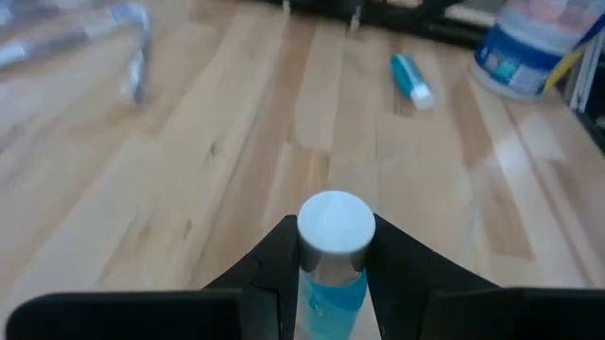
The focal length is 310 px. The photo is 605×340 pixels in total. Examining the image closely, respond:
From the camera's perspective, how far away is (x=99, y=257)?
0.633ft

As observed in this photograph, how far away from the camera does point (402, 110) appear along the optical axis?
1.141ft

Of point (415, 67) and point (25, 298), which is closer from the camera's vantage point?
point (25, 298)

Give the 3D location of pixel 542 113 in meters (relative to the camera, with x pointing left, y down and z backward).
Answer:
(-0.309, -0.077, -0.393)

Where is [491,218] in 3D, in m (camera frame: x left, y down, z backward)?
(-0.163, 0.040, -0.265)

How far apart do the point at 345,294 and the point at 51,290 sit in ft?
0.59

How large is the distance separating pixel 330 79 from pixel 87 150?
25.6 centimetres

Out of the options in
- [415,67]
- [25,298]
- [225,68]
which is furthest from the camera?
[415,67]

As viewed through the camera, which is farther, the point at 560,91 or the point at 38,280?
the point at 560,91

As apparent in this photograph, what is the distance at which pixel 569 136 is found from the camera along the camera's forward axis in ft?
1.21

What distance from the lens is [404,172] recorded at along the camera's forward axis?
0.934 ft

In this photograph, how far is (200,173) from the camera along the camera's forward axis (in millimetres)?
248

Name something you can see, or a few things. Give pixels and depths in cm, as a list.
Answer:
- white cap (337, 225): 8.7 cm

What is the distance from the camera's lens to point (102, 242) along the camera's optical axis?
199 millimetres

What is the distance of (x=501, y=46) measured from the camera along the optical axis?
1.238 ft

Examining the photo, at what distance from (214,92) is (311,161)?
130 mm

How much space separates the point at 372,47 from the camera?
0.44 metres

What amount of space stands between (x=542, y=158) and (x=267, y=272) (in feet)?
1.25
